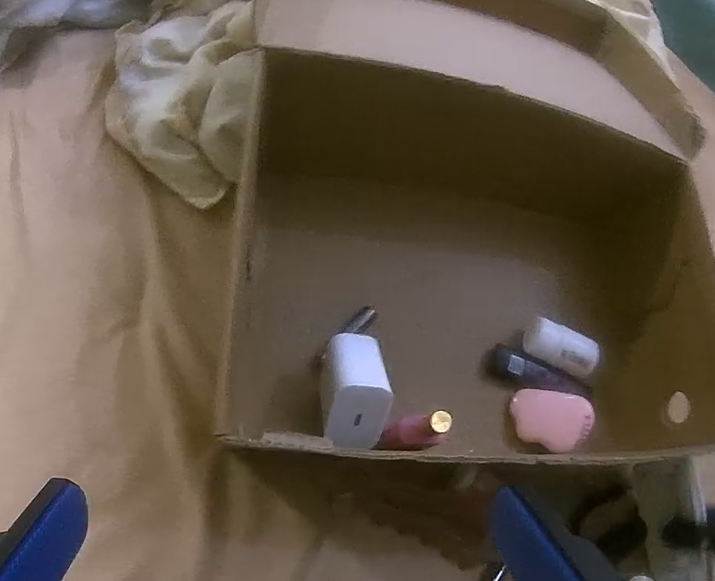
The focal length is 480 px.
Checking: how far is the spot at pixel (564, 266) from my camera right now, in cm? Round it. Number only.
33
how far is the spot at pixel (519, 103) from the spot at pixel (702, 362) in real life
I need it in cm. Round it. Number only.
19
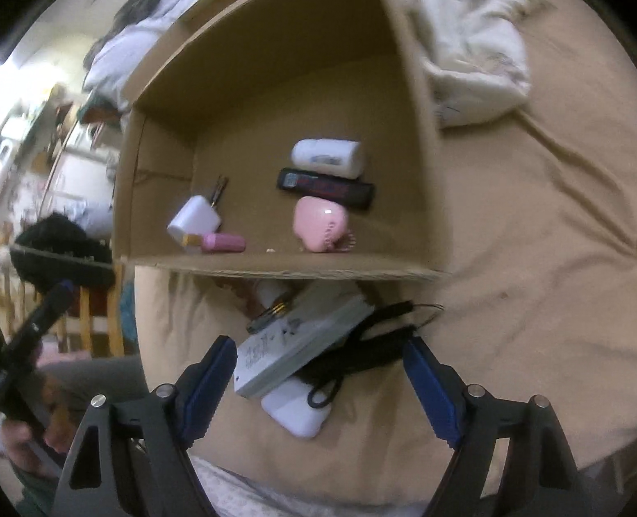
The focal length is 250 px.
Checking: how far is the spot at pixel (459, 212) from my camera right now, in cm? Round it. Number only.
15
how far is the spot at pixel (459, 212) from the spot at pixel (252, 389) in real life
I need it in cm. Round it. Number only.
19
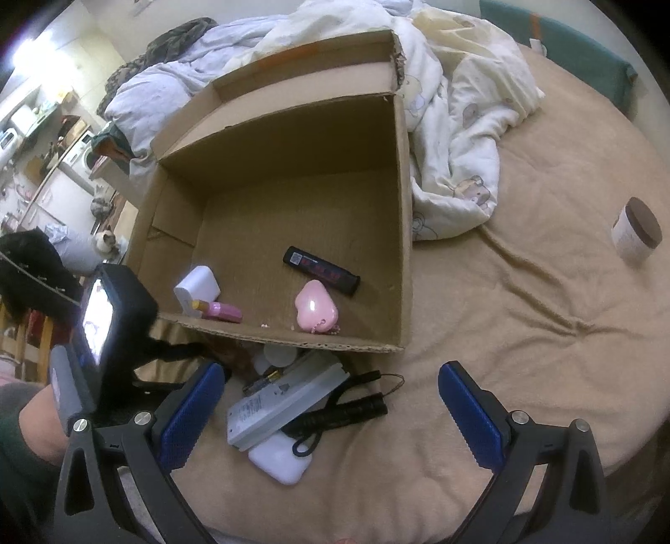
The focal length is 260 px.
Checking: how far is the spot at pixel (376, 136) from my camera right now, in cm? Round it. Number only.
20
how far is the spot at pixel (224, 114) from the spot at pixel (184, 259) in real life
I need it in cm. Round it. Number only.
19
